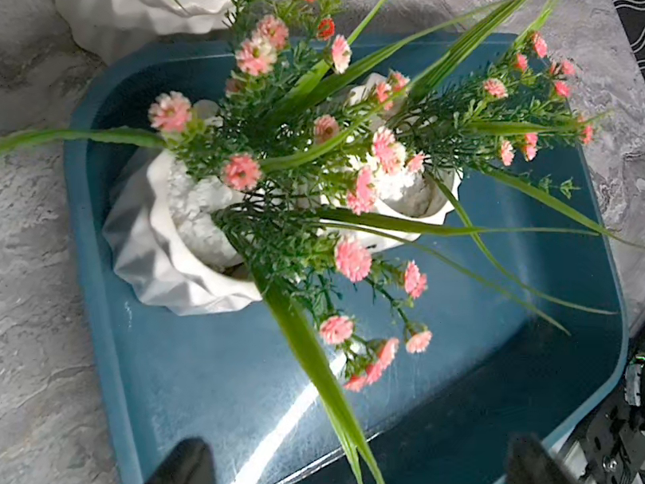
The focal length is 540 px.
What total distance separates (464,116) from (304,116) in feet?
0.307

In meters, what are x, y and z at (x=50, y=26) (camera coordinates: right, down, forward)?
(-0.139, -0.105, 0.277)

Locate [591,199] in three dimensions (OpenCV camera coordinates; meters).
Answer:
(0.208, -0.032, 0.395)

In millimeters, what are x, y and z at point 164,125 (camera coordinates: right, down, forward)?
(-40, -29, 138)

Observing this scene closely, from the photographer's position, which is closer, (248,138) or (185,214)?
(248,138)

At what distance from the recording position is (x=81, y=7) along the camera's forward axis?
0.257 metres

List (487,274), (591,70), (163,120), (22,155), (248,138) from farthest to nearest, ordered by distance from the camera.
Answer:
(591,70) > (487,274) > (22,155) > (248,138) > (163,120)

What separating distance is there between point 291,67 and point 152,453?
0.199 metres

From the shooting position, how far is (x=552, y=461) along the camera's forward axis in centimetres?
8.5

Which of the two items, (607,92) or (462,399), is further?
(607,92)

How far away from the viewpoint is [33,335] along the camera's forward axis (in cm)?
26.3

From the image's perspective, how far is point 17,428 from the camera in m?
0.257

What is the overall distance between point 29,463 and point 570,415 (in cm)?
30.2

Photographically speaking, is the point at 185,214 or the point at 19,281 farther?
the point at 19,281

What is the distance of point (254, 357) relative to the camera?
31.5 cm

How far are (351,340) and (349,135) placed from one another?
0.216ft

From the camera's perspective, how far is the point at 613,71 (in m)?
0.568

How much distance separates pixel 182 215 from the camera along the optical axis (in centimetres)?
22.4

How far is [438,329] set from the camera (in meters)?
0.387

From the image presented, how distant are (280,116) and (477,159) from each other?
105 millimetres

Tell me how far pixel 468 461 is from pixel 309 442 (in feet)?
0.311

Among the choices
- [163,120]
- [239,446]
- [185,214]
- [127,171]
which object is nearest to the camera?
[163,120]

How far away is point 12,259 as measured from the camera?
26.1 centimetres
